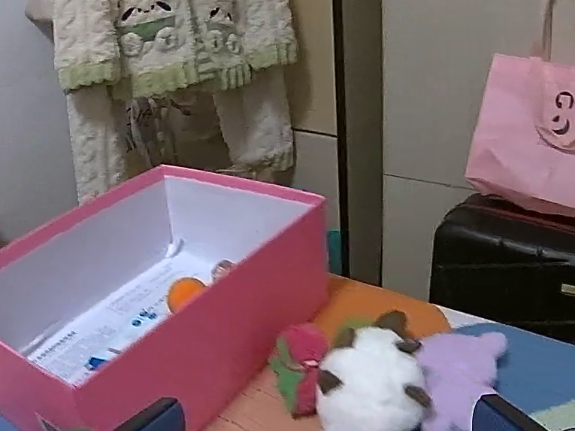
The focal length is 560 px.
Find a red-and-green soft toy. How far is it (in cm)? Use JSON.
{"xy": [300, 360], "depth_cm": 40.8}
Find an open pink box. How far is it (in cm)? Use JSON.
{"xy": [186, 329], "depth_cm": 36.3}
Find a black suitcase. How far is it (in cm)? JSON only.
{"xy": [528, 277], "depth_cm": 94.3}
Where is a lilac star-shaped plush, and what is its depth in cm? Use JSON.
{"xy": [461, 372], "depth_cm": 40.4}
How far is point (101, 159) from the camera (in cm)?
111.2
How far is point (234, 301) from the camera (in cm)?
40.7
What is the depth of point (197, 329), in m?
0.37
